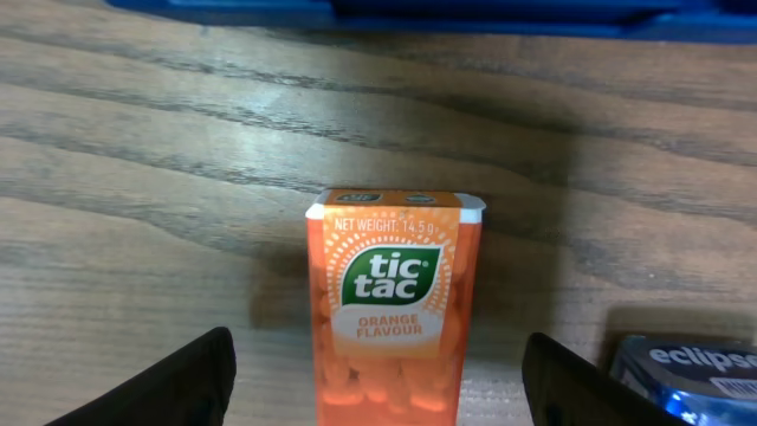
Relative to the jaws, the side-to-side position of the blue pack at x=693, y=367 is 79 mm to the right.
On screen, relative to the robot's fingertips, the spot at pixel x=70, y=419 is lower.
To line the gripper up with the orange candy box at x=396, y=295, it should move 6 mm to the right and 20 mm up.
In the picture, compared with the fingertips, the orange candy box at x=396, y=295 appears higher.
